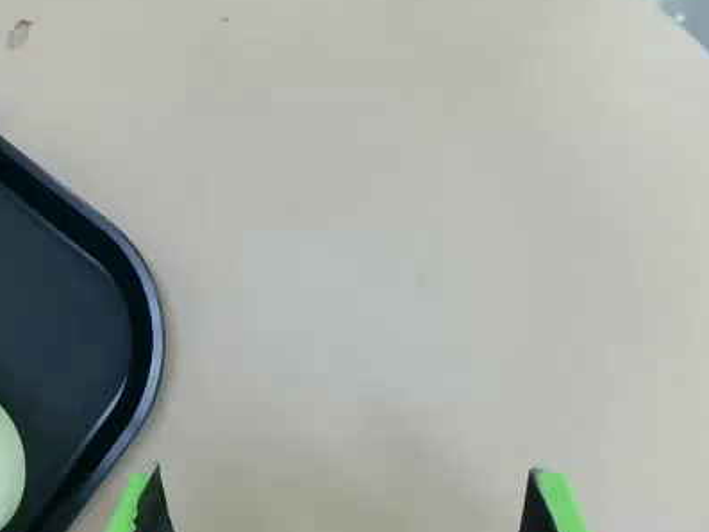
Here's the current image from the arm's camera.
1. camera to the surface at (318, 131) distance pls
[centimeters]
about 27.2 cm
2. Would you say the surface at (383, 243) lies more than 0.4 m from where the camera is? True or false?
false
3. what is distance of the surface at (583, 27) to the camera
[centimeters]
about 30.9 cm
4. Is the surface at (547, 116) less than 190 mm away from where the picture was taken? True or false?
false
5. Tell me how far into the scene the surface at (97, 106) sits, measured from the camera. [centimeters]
about 25.9 cm
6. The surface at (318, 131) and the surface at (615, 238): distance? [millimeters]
about 143 mm
